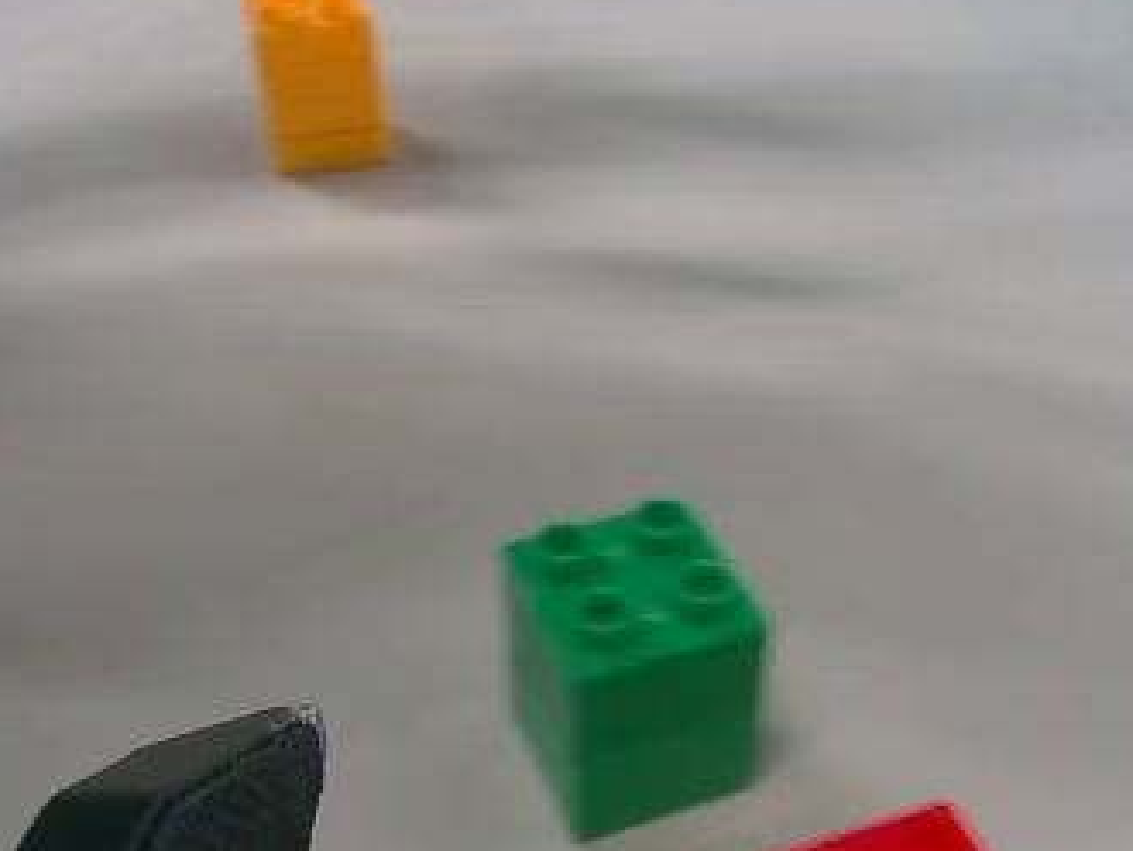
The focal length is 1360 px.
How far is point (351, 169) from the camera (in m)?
0.339
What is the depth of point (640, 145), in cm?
35.3
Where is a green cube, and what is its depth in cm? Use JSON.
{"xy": [636, 636], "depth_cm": 18.8}
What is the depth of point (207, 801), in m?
0.078
